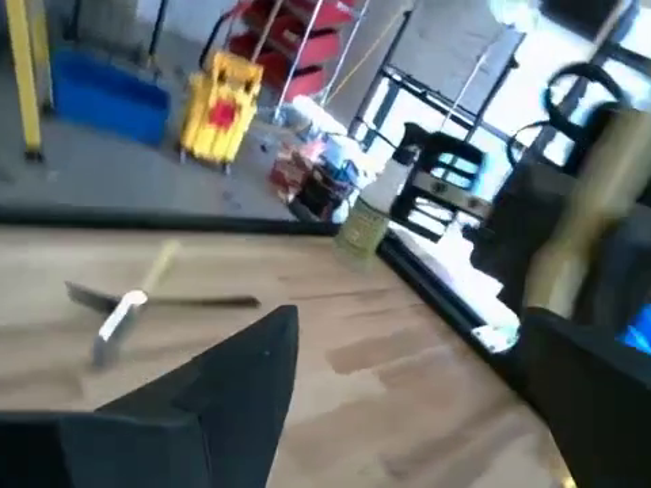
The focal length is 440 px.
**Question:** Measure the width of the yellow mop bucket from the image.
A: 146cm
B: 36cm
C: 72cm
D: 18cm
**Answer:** B

